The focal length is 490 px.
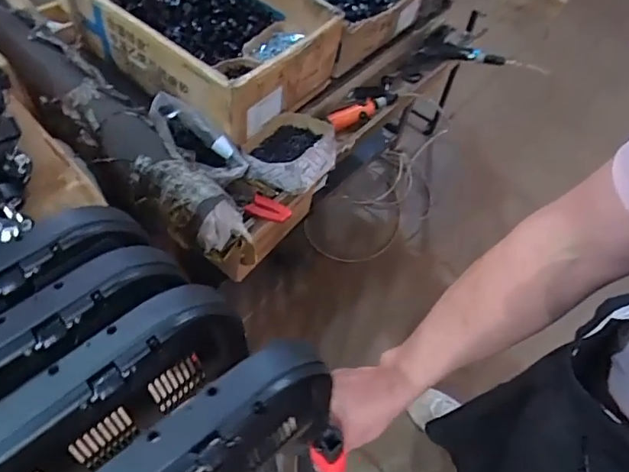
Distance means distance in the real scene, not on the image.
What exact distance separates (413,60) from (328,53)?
1.104ft

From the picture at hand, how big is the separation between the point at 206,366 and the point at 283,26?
92.4 centimetres

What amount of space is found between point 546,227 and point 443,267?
1337mm

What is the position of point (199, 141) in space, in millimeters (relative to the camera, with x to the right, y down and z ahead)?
(-238, -195, 997)

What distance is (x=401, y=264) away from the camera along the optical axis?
5.663 ft

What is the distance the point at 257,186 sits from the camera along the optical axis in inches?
39.66

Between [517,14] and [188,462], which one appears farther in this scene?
[517,14]

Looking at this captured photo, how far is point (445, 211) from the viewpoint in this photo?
5.978 ft

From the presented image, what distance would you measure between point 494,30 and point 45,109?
1038 millimetres

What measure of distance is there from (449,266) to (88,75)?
1.342m

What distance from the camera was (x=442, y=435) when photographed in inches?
41.44

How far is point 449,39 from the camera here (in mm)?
1337

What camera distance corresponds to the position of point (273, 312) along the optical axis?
5.084 feet

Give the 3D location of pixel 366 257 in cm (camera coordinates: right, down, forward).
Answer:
(17.0, 7.1, 167.0)

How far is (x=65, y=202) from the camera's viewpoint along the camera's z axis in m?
0.615

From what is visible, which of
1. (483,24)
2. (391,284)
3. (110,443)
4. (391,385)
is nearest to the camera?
(110,443)

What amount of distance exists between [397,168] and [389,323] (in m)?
0.592

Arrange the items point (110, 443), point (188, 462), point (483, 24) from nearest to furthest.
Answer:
1. point (188, 462)
2. point (110, 443)
3. point (483, 24)

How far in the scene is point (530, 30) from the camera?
1167 mm

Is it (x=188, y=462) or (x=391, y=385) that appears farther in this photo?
(x=391, y=385)

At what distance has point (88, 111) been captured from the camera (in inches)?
29.46

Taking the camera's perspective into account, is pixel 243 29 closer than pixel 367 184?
Yes

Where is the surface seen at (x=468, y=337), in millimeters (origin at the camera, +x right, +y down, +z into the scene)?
(153, 100, 510)
